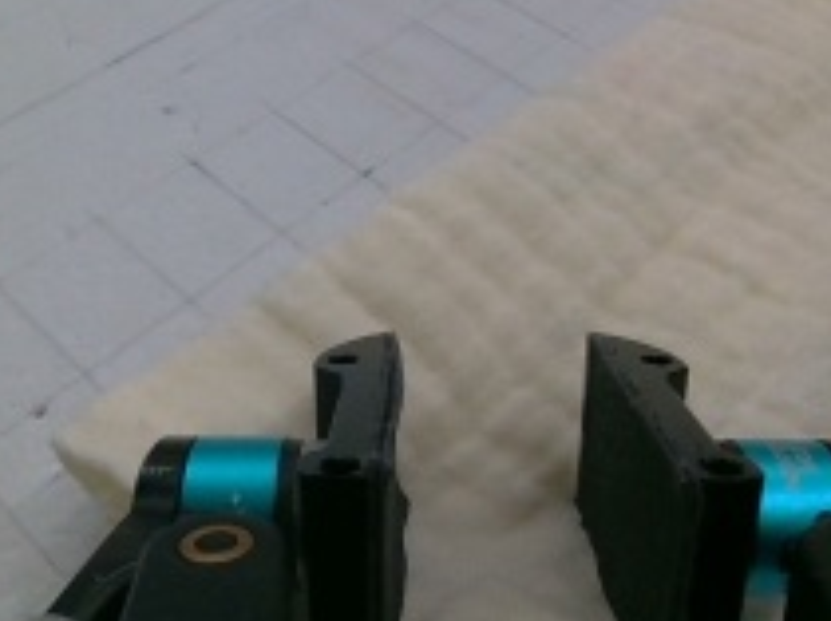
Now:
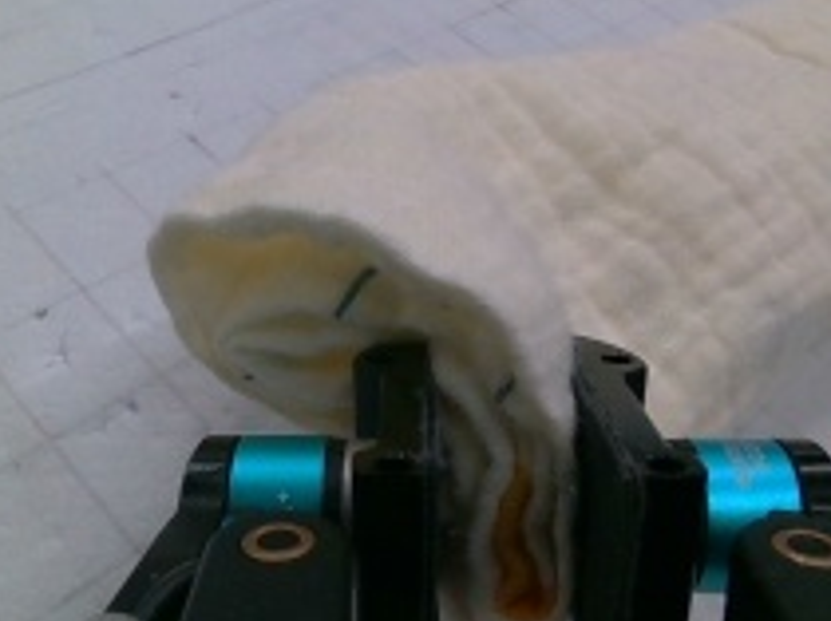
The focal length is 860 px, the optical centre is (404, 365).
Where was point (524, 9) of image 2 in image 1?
out of view
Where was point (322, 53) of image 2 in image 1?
[333, 35]
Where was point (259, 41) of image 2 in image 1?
[258, 29]
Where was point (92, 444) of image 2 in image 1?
hidden
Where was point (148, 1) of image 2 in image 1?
out of view
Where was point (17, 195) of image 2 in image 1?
out of view
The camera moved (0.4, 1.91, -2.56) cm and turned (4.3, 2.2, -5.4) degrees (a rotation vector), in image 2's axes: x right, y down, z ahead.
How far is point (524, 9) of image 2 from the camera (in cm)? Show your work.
Match in image 1: out of view, so can't triangulate
Depth by eye ≈ 23.2 cm
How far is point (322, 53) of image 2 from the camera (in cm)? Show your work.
Match in image 1: (333, 35)
Lens distortion: small
Without the rotation = (333, 35) rotated by (-4.3, -2.2, 5.4) degrees = (330, 100)
Disparity in y = 100 - 53 = 47 px
Pixels from centre = 100 - 365 = -265 px
Depth = (focal length * move down - pixels from centre * move ahead) / disparity = (860 * 1.91 - (-265) * (-2.56)) / 47 = (1642.6 - 678.4) / 47 = 964.2 / 47 = 20.5 cm
